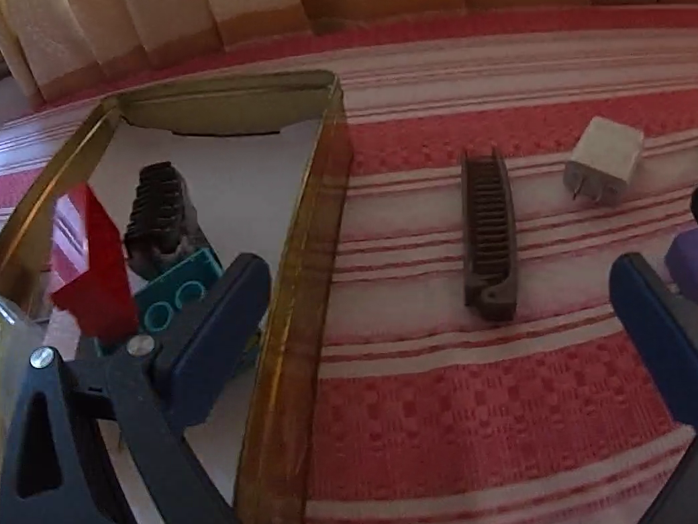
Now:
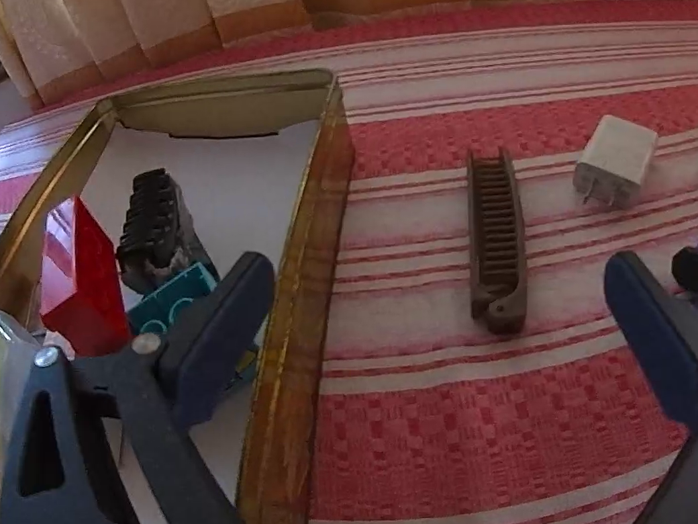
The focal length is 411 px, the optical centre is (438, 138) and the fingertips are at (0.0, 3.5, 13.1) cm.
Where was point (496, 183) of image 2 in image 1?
[489, 179]
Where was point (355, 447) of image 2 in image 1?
[351, 429]
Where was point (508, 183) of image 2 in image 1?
[500, 180]
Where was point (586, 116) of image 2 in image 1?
[576, 119]
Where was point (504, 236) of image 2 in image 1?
[496, 229]
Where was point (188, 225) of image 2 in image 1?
[192, 217]
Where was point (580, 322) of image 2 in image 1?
[569, 311]
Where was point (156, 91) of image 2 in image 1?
[161, 89]
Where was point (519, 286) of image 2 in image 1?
[510, 276]
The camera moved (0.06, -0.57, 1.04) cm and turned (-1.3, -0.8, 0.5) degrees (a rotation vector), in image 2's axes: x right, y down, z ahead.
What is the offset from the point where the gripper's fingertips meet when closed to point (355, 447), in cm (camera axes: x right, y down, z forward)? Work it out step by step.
Match in image 1: (351, 429)
Lens distortion: too large to triangulate
Estimated depth ~ 11.7 cm
Right of the camera ~ -3.1 cm
Down from the camera ~ 11.3 cm
From the fingertips = (right, down, depth) - fingertips = (-3.1, 11.3, 11.7) - (0.0, 3.5, 13.1) = (-3.1, 7.8, -1.4) cm
Would the fingertips close on that exact spot? no
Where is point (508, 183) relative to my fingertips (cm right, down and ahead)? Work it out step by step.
Match in image 1: (500, 180)
Lens distortion: small
Corrected for the turn = (500, 180) rotated by (1.3, 0.8, -0.5) degrees = (506, 170)
Shift in y = 170 - 183 = -13 px
Pixels from centre = 170 - 138 = 32 px
Depth = (focal length * move down - pixels from centre * move ahead) / shift = (411 * (-0.57) - 32 * 1.04) / (-13) = (-234.27 - 33.28) / (-13) = -267.55 / (-13) = 20.6 cm
Right of the camera = (x - centre x) * depth / focal length = (508 - 438) * 20.6 / 411 = 3.5 cm
Down from the camera = (y - centre y) * depth / focal length = (183 - 138) * 20.6 / 411 = 2.3 cm
From the fingertips = (right, down, depth) - fingertips = (3.5, 2.3, 20.6) - (0.0, 3.5, 13.1) = (3.5, -1.2, 7.5) cm
Would the fingertips close on that exact spot? no
